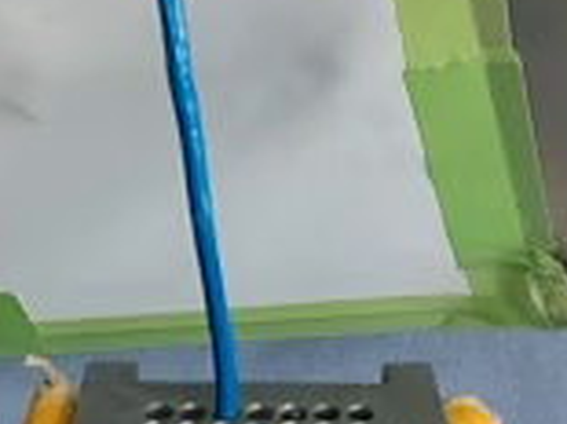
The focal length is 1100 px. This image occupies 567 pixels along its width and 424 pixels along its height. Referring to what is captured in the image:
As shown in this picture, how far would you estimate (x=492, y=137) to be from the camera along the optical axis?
1.443 ft

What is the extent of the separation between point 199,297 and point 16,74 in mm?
143

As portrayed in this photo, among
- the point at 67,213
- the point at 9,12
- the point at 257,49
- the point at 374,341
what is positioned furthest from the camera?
the point at 374,341

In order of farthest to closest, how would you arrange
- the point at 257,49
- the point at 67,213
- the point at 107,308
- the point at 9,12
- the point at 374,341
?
the point at 374,341 > the point at 107,308 > the point at 67,213 > the point at 9,12 > the point at 257,49

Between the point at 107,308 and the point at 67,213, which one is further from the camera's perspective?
the point at 107,308

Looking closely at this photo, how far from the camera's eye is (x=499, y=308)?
0.511 meters

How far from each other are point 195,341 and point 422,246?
0.148 metres

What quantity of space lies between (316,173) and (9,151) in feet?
0.503

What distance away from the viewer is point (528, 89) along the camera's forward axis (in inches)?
16.60

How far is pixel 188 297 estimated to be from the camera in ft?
1.812

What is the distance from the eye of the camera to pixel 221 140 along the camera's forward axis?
0.472 metres

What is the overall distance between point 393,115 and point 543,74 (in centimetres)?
6.0

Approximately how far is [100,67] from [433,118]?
142 millimetres

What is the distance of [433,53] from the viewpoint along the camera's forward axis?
0.418 m

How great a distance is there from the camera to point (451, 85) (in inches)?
16.81

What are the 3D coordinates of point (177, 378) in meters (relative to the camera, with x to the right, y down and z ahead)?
(-0.065, 0.102, 0.665)

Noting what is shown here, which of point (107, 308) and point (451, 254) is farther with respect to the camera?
point (107, 308)

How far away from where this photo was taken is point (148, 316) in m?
0.572

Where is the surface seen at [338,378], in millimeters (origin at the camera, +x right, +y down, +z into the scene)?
(33, 99, 654)

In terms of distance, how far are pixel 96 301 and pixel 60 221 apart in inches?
2.12

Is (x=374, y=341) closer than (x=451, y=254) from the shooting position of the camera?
No

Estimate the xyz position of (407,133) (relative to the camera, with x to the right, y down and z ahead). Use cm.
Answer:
(5.0, -3.2, 44.8)

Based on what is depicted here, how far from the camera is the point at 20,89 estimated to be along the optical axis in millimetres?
495
